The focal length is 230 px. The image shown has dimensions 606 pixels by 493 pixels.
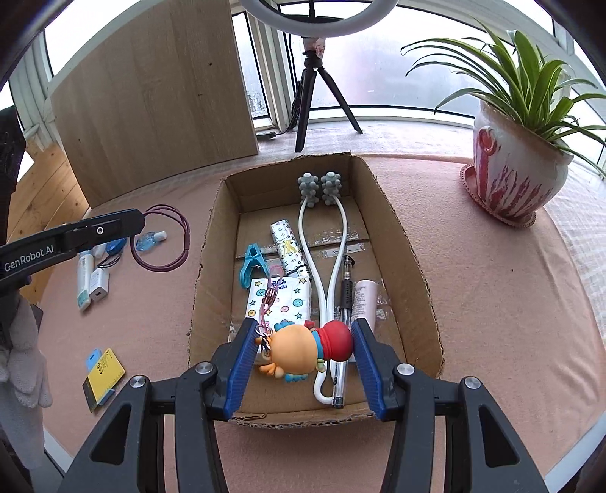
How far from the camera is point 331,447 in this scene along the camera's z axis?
0.469 ft

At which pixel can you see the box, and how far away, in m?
[413,262], 0.161 m

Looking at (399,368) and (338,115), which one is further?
(338,115)

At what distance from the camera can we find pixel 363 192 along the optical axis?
0.250 m

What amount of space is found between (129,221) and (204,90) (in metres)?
0.349

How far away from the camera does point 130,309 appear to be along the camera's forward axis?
0.801 feet

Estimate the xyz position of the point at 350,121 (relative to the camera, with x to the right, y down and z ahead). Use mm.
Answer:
(93, -280, 396)

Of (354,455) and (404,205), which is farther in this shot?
(404,205)

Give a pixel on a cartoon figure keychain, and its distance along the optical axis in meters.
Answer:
[303, 351], 0.101 meters

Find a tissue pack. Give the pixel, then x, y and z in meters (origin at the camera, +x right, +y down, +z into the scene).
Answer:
(282,300), at (-0.017, 0.030, 0.187)

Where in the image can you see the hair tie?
(161, 238)

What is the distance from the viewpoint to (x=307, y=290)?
0.194 metres

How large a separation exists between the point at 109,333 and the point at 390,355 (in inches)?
13.27

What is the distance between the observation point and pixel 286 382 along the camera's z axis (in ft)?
0.577

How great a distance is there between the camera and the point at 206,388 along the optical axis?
2.66 inches

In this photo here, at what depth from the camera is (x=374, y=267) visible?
0.752 feet

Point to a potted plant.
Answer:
(519,167)

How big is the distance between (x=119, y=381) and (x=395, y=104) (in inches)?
28.80

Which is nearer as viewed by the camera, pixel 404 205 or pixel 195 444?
pixel 195 444

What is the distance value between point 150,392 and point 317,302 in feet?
0.553

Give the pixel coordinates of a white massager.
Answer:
(336, 273)

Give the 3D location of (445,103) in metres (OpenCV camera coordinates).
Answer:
(0.355, -0.399, 0.401)

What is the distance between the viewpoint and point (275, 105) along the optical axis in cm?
41.0
